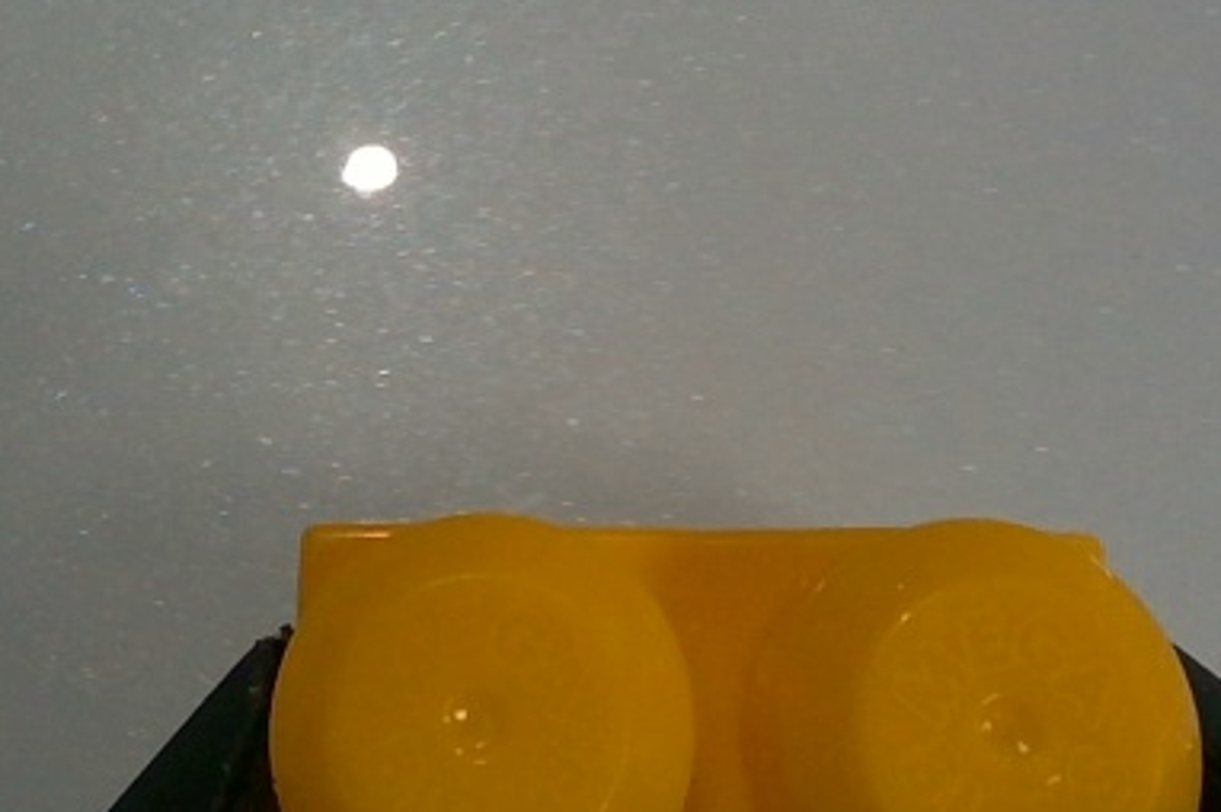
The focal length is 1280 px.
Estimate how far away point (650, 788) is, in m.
0.074
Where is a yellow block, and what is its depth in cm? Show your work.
Location: (851, 743)
Opposite edges: (273, 732), (1196, 744)
Apparent size = sqrt((1196 - 273)^2 + (744 - 732)^2) = 923 px
True size ≈ 5.5 cm
Distance from the camera = focal length * true size / apparent size = 1280 * 5.5 / 923 = 7.6 cm
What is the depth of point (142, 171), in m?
0.161
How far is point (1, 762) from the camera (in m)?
0.137
